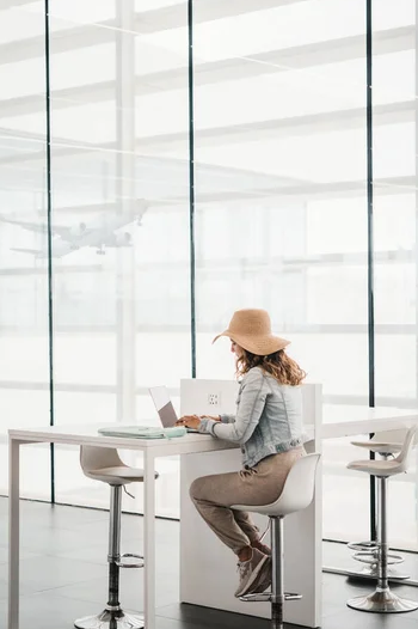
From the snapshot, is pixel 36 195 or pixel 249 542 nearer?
pixel 249 542

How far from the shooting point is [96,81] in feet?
30.3

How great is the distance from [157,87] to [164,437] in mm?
4822

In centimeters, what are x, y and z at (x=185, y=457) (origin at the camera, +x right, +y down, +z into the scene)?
(-12, 76, 584)

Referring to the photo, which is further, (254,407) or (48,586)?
(48,586)

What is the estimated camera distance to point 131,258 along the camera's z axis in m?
9.11

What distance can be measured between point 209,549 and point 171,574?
877mm

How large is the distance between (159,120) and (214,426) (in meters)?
4.53

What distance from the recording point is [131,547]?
24.2 feet

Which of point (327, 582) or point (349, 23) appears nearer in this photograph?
point (327, 582)

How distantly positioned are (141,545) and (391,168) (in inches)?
120

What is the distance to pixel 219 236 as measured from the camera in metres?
8.53

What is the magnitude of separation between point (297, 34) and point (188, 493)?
3.80 meters

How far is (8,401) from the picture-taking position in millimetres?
9960

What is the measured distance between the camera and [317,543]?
5303 mm

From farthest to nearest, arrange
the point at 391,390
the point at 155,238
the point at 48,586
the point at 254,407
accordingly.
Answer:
the point at 155,238 → the point at 391,390 → the point at 48,586 → the point at 254,407

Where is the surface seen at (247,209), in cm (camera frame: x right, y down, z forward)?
(30, -80, 843)

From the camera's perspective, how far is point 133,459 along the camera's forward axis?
9.34m

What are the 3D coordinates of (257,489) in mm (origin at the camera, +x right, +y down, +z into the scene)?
(210, 759, 4781)

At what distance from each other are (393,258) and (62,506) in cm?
361

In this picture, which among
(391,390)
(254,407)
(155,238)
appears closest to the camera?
(254,407)

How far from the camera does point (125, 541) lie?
757 centimetres

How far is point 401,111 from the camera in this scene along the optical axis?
7.44 metres
